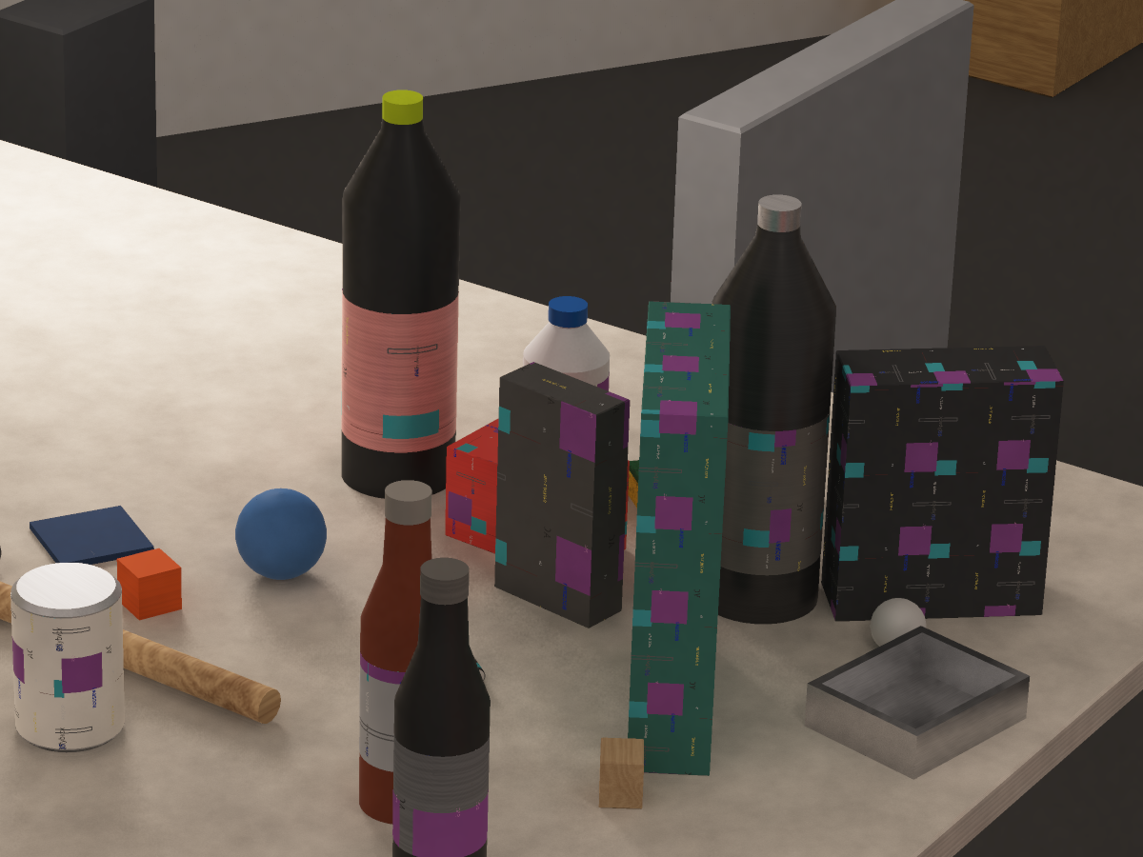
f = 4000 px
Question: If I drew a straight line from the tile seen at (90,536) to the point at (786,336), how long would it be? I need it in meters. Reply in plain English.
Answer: Straight-line distance, the tile seen at (90,536) to the point at (786,336): 0.56 m.

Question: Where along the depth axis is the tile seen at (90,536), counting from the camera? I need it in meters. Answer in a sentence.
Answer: From the viewpoint of this photo, the tile seen at (90,536) is 2.97 m away.

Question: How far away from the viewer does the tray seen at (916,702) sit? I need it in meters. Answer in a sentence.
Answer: The tray seen at (916,702) sits 2.79 m from the camera.

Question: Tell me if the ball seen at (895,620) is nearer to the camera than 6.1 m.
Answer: Yes.

